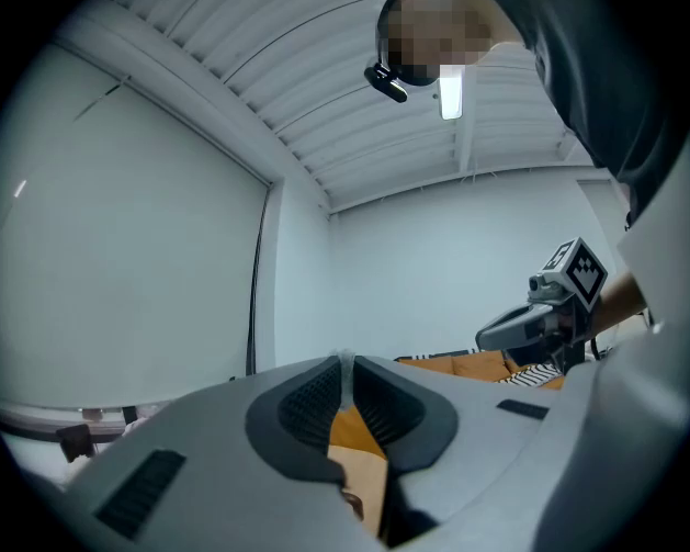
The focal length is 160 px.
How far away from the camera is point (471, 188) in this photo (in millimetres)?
1561

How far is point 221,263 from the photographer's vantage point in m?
0.977

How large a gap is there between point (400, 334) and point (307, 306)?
946mm

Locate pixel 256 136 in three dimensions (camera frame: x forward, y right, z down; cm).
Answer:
(107.3, -76.1, -120.1)

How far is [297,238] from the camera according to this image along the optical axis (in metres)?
1.510

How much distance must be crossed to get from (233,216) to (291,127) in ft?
3.365

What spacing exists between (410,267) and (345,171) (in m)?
1.332

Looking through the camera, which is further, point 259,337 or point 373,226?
point 373,226

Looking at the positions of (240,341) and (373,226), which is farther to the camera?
(373,226)

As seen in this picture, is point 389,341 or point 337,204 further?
point 337,204

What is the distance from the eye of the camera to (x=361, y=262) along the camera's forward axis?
188.7 cm

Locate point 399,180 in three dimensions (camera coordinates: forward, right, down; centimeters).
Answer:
(180.5, 66.7, -116.8)

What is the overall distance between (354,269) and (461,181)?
1.723 meters

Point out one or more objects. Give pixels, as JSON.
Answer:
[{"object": "thin pale strip", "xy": [346, 365]}]

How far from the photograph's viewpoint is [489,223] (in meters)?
1.406

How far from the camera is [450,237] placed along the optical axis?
5.123 ft

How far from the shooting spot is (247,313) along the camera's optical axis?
1115 millimetres

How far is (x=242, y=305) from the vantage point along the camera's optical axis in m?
1.091
